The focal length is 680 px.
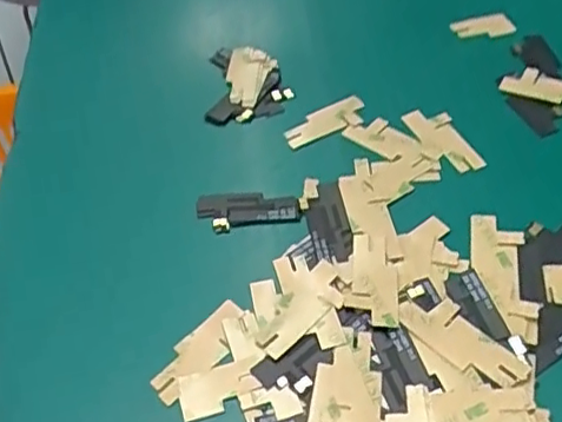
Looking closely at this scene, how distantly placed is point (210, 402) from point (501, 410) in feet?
0.291

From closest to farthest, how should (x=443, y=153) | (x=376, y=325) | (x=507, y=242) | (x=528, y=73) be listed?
1. (x=376, y=325)
2. (x=507, y=242)
3. (x=443, y=153)
4. (x=528, y=73)

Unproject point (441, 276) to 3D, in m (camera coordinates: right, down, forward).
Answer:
(0.056, 0.023, 0.243)

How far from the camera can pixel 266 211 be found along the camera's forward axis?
0.266m

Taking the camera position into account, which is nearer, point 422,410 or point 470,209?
point 422,410

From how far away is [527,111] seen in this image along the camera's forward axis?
298mm

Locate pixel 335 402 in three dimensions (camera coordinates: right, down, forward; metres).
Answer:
(0.017, 0.060, 0.213)

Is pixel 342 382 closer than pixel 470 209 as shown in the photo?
Yes

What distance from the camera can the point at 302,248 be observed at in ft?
0.832

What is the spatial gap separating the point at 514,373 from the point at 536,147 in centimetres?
10.6

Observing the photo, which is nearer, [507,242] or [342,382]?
[342,382]

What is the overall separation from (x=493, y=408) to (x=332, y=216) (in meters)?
0.091

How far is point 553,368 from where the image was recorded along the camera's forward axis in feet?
0.720

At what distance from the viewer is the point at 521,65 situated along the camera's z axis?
317 mm

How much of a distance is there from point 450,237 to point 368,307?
0.046 meters

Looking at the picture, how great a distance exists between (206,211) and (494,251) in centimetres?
11.1

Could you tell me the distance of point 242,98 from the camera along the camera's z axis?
1.024 ft

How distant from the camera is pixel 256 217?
0.265m

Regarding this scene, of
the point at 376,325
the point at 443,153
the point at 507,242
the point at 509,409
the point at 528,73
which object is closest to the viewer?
the point at 509,409

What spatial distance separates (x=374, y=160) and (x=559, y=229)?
75 millimetres

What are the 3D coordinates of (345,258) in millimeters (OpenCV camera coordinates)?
(24, 17, 251)

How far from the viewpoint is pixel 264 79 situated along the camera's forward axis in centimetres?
32.1

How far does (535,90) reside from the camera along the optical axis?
1.002ft
